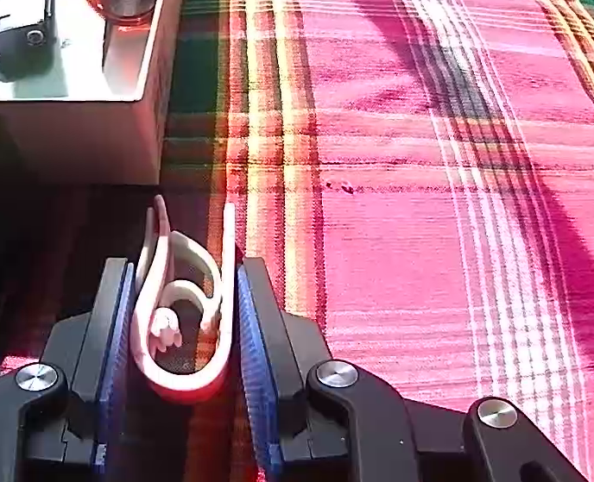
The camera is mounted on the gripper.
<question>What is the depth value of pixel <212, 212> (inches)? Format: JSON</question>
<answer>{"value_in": 5.6}</answer>
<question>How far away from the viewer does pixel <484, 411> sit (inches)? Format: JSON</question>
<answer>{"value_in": 3.1}</answer>
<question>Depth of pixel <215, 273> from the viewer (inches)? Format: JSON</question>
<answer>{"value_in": 5.0}</answer>
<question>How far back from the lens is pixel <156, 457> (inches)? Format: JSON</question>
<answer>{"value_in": 4.4}</answer>
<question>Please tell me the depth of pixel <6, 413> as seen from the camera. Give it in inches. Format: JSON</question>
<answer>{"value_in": 2.7}</answer>
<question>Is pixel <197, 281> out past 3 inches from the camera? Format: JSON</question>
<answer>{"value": true}</answer>
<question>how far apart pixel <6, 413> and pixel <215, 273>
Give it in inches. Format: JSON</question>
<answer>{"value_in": 2.6}</answer>
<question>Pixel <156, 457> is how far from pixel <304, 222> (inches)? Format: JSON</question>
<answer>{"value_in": 2.8}</answer>
